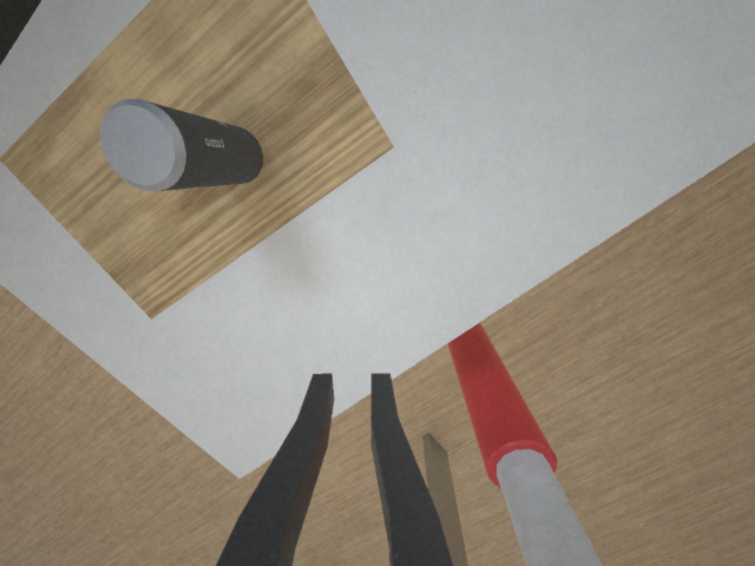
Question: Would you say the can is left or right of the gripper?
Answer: left

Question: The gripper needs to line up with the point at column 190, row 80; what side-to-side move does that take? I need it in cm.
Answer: 16.3 cm to the left

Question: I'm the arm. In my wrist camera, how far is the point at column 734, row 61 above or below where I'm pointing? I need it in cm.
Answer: 14.5 cm up

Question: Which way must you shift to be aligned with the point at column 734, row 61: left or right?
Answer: right

